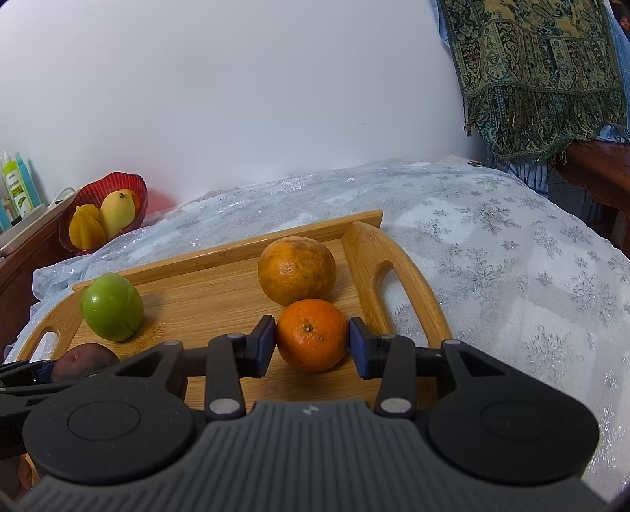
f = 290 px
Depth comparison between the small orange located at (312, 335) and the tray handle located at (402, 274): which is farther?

the tray handle

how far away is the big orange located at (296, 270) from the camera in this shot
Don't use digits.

eighteen centimetres

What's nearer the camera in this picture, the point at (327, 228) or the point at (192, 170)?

the point at (327, 228)

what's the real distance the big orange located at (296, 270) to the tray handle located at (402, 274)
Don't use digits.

seven centimetres

